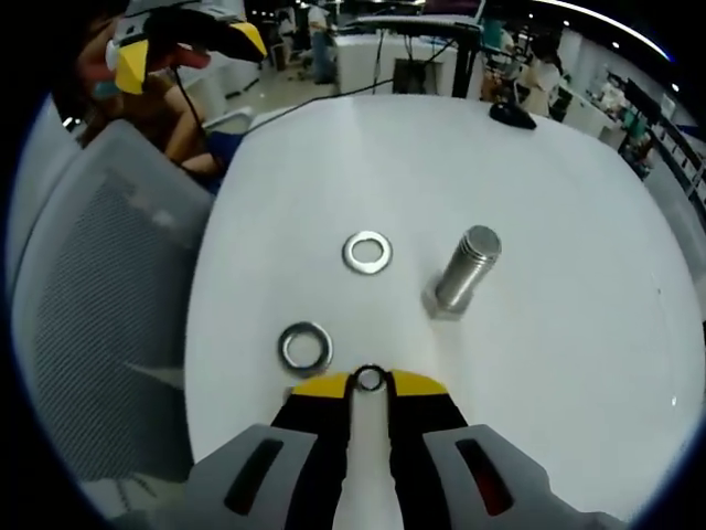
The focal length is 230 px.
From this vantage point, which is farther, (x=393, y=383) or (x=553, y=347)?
(x=553, y=347)

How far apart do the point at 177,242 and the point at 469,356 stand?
0.267 meters

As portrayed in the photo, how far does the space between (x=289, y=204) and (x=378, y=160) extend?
0.343 ft

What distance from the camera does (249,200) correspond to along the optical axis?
20.9 centimetres

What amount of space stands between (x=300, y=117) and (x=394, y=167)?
0.669 ft

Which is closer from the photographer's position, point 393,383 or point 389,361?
point 393,383

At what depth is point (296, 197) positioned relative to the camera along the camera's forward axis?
0.205 meters

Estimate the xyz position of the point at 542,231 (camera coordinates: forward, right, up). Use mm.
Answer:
(176, 176, 37)

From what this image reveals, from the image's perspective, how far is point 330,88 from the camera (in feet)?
7.996

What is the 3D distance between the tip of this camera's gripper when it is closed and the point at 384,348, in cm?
2.0

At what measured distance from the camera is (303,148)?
0.251 metres

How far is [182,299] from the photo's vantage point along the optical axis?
0.576ft

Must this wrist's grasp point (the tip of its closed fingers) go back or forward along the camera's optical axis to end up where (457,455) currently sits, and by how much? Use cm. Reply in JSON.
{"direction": "back", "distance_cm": 8.1}

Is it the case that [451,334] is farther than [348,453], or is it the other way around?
[451,334]

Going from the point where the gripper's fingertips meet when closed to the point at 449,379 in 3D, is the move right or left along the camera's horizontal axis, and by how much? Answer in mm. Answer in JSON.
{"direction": "right", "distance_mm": 49}

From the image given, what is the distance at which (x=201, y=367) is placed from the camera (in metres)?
0.129

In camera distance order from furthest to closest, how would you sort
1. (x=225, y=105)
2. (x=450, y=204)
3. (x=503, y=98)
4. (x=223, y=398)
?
(x=225, y=105) > (x=503, y=98) > (x=450, y=204) > (x=223, y=398)

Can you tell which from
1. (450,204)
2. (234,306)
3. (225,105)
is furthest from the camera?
(225,105)

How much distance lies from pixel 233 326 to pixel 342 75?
7.235ft

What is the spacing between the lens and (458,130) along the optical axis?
270 millimetres

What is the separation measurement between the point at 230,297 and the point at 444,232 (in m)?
0.174

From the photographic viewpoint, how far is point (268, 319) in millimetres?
147

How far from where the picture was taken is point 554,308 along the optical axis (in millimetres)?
138

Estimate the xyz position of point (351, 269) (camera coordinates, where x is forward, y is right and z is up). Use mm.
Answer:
(164, -7, -1)

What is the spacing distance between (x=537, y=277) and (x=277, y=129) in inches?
14.59

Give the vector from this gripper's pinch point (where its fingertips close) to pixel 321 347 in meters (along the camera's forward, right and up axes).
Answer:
(0.011, -0.029, 0.014)

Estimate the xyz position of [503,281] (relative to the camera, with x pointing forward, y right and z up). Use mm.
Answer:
(153, 107, -9)
